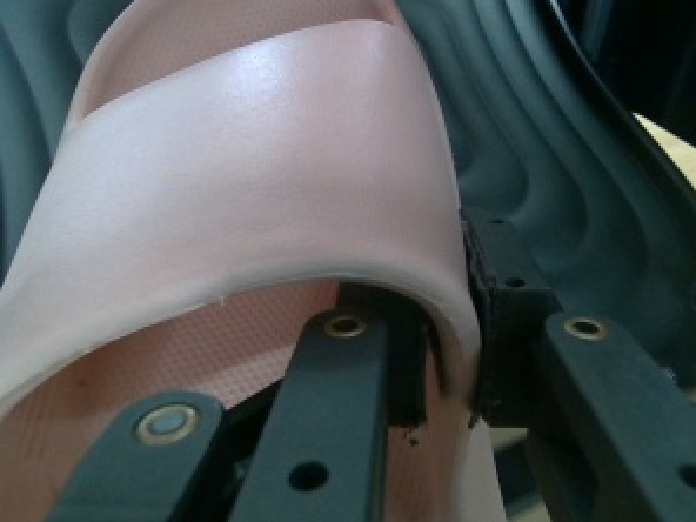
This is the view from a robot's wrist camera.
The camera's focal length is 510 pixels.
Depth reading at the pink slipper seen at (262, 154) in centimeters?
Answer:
9.3 cm.
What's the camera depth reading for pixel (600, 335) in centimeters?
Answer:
7.1 cm.
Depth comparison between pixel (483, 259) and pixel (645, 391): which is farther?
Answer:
Pixel (483, 259).
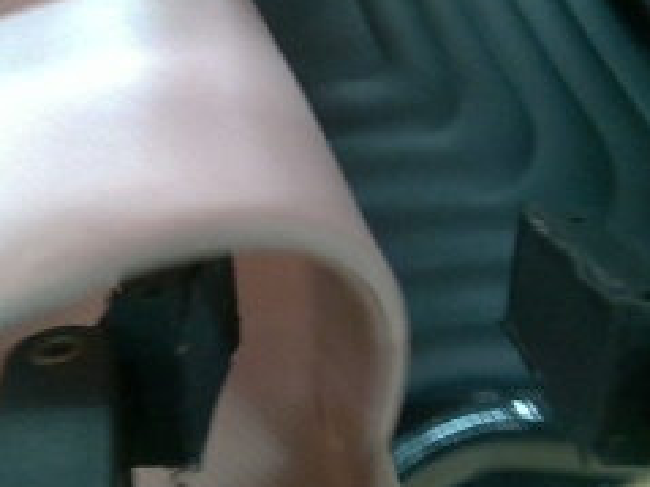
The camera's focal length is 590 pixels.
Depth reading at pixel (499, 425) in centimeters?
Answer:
14.3 cm.
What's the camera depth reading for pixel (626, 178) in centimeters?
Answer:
18.7 cm.
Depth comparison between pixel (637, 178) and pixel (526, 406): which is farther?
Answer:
Pixel (637, 178).
